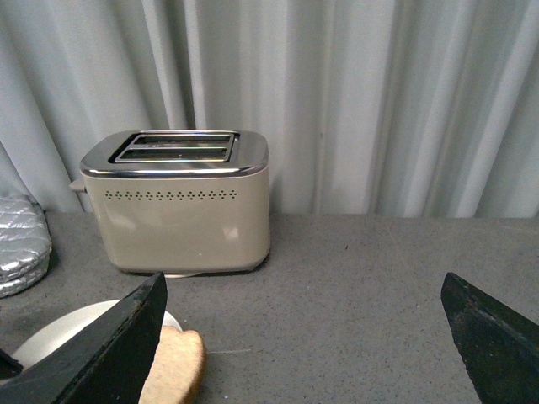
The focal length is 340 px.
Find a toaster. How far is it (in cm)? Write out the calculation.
Location: (180, 197)
Endpoints: (91, 202), (268, 202)
Apparent size = 268 - 91 = 177 px
Physical size ≈ 23.7 cm
Distance = focal length · physical size / apparent size = 340 · 23.7 / 177 = 45.5 cm
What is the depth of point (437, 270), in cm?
52.3
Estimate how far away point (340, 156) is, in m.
0.636
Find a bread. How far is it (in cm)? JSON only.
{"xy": [173, 382], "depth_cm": 31.8}
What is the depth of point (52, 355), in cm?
6.6
